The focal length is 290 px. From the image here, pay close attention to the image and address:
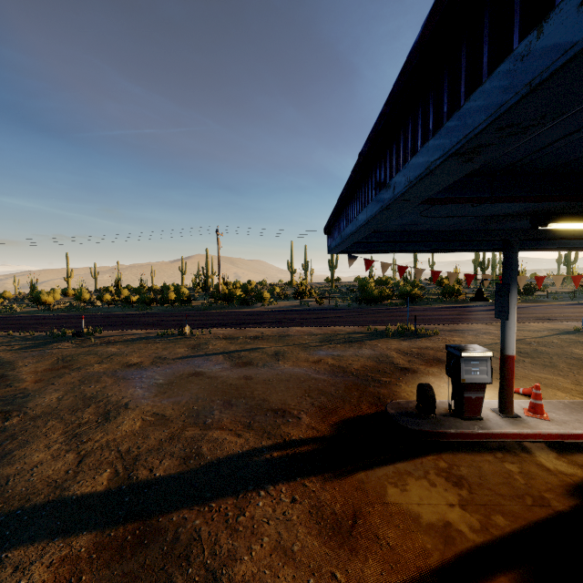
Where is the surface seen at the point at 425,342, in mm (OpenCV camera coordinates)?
(6183, 2327, 13414)

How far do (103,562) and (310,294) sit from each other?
33.2 meters

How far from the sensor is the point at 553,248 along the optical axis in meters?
8.48

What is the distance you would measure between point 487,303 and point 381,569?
28.9m

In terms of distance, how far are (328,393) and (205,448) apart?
3.75 m

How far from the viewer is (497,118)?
1168mm

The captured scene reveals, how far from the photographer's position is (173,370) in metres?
10.5

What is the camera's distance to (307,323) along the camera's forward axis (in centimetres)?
1825

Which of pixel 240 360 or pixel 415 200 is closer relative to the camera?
pixel 415 200

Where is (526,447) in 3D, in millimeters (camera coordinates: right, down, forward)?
(4539, 3023, 5641)

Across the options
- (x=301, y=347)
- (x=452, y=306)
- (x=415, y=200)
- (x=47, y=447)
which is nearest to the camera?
(x=415, y=200)

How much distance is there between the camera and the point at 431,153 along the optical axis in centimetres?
175

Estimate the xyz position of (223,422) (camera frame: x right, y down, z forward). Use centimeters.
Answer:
(-158, 304, 677)

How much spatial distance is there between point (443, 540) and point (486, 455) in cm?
238

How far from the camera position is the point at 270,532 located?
3.85 meters

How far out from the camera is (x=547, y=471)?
496 centimetres

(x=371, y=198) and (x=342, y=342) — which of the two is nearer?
(x=371, y=198)

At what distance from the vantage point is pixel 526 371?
973 centimetres

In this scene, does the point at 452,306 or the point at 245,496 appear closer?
the point at 245,496

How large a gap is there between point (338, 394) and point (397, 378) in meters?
2.30

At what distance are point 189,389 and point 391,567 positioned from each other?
22.3 ft

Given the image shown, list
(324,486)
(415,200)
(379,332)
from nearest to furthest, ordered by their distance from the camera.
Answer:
(415,200) < (324,486) < (379,332)

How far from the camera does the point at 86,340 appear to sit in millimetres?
15719
